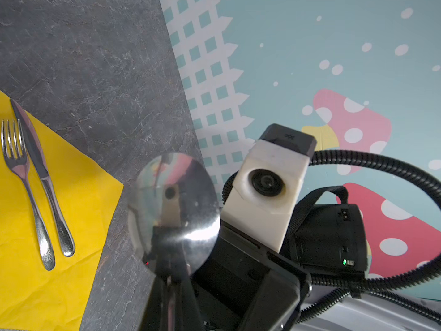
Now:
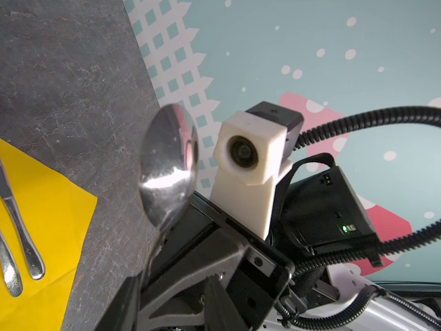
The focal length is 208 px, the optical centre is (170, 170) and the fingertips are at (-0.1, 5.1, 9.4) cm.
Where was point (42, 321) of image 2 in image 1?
[71, 295]
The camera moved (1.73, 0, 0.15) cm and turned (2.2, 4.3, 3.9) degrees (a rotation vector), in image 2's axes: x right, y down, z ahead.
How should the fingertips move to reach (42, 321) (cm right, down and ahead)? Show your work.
In image 1: (71, 295)
Lens distortion: small
Without the rotation = (71, 295) rotated by (-2.2, -4.3, -3.9) degrees = (58, 319)
Shift in x = 58 - 42 = 16 px
Pixels from centre = 58 - 170 = -112 px
Depth = (focal length * move right - pixels from centre * move ahead) / shift = (208 * 1.73 - (-112) * 0.15) / 16 = (359.84 - (-16.8)) / 16 = 376.64 / 16 = 23.5 cm
Right of the camera ~ -14.5 cm
Down from the camera ~ 16.1 cm
From the fingertips = (right, down, depth) - fingertips = (-14.5, 16.1, 23.5) - (-0.1, 5.1, 9.4) = (-14.4, 11.0, 14.1) cm
If I closed now, would that point be between the fingertips? no
